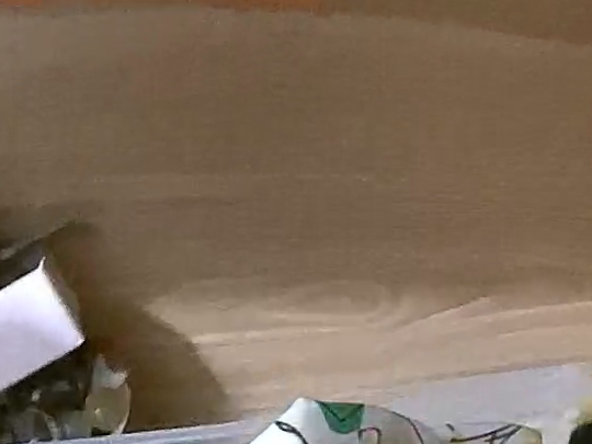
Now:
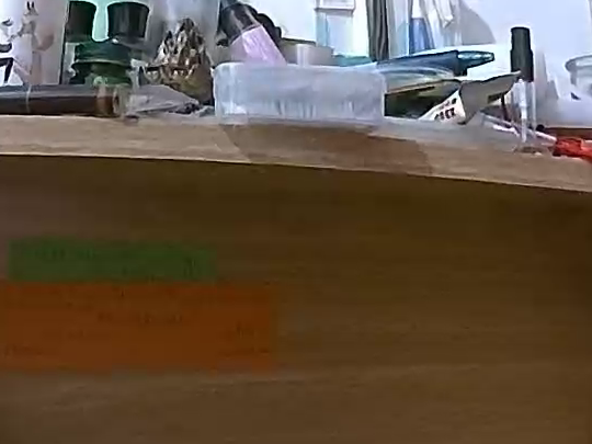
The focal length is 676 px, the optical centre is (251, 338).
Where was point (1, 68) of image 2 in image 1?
out of view
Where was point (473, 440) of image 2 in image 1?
out of view
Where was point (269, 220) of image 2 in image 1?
out of view
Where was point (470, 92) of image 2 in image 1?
out of view
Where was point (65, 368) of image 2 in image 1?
out of view
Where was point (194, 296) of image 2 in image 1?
out of view
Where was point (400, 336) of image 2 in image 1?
out of view
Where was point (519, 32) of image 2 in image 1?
out of view
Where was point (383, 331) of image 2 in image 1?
out of view
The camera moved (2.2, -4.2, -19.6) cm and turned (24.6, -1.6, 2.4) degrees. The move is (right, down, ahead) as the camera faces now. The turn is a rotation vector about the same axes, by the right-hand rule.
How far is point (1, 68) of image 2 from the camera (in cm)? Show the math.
Match in image 1: out of view, so can't triangulate
Depth by eye ≈ 24.9 cm
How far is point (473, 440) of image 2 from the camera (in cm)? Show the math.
Match in image 1: out of view, so can't triangulate
Depth by eye ≈ 55.2 cm
